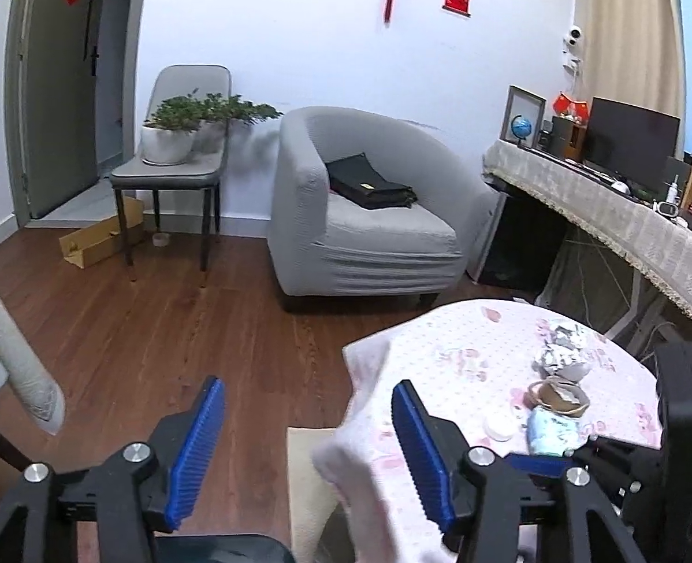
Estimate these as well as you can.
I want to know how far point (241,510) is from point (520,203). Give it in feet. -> 5.3 ft.
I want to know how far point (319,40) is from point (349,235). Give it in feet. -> 3.1 ft.
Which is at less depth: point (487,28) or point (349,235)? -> Point (349,235).
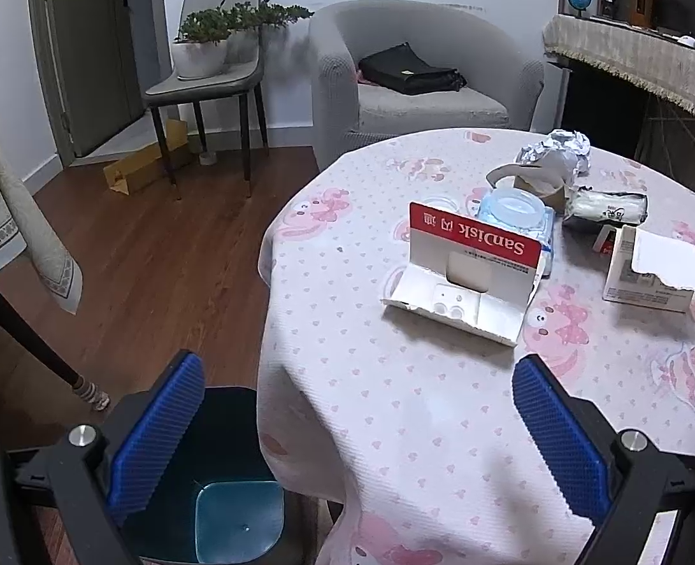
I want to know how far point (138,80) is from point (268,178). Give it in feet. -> 6.0 ft.
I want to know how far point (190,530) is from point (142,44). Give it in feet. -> 9.9 ft.
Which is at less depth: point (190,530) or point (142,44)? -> Point (190,530).
